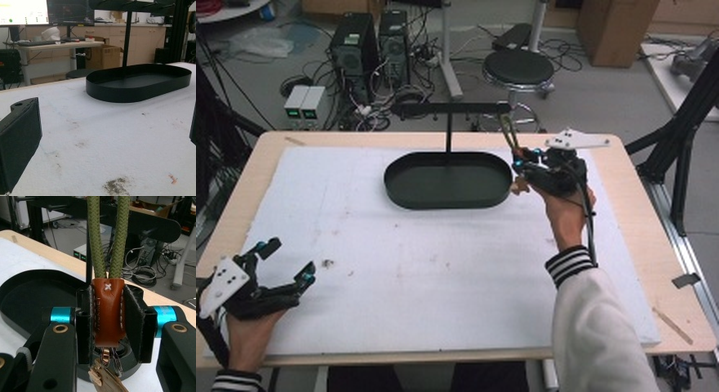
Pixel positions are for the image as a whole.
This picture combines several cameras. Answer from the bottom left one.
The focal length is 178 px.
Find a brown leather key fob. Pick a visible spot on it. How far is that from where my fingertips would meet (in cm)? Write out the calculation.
Where the fingertips would meet: pixel (103, 304), depth ≈ 11.2 cm
Brown leather key fob: pixel (108, 314), depth ≈ 10.1 cm
Forward = object depth - fingertip depth = 10.1 - 11.2 = -1.1 cm
Right of the fingertips ≈ 0.2 cm
Down from the fingertips ≈ 0.5 cm
Straight-line distance = sqrt(forward^2 + right^2 + down^2) = sqrt((-1.1)^2 + 0.2^2 + 0.5^2) = 1.2 cm
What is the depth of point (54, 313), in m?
0.083
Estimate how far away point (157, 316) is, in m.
0.079
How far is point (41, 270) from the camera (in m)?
0.395
